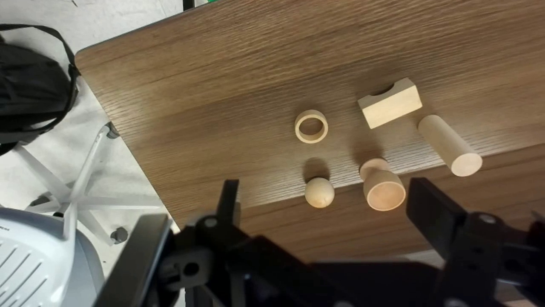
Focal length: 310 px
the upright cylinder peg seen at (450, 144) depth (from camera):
33 cm
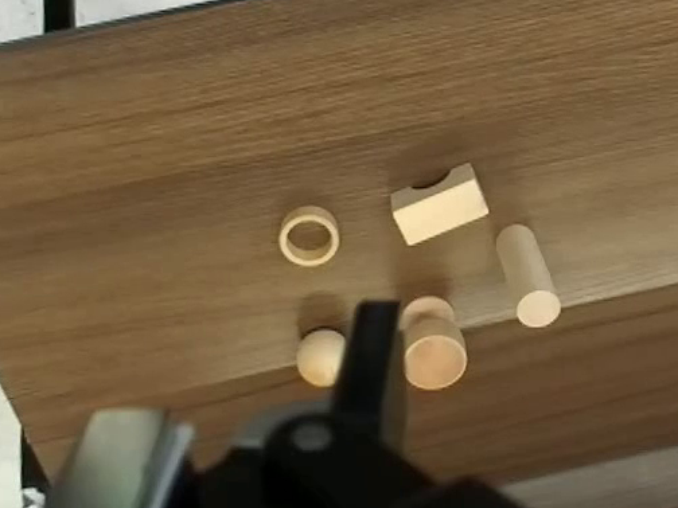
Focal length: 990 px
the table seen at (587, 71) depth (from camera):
65 cm
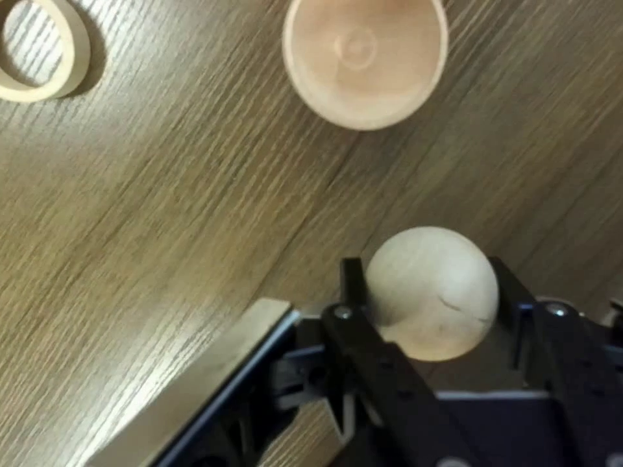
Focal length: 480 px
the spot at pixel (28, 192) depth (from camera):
21 cm
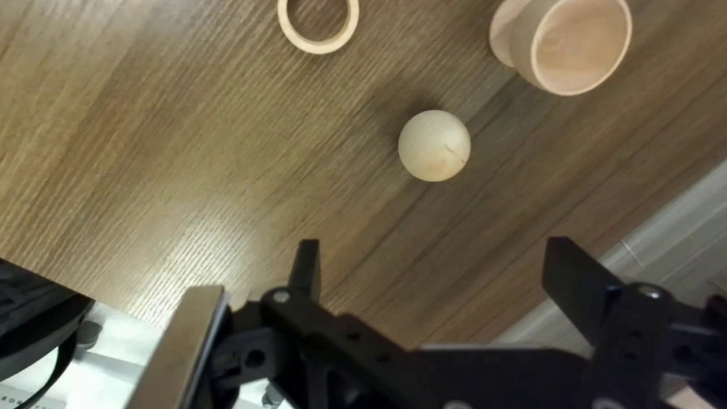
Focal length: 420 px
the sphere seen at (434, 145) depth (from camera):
23 cm
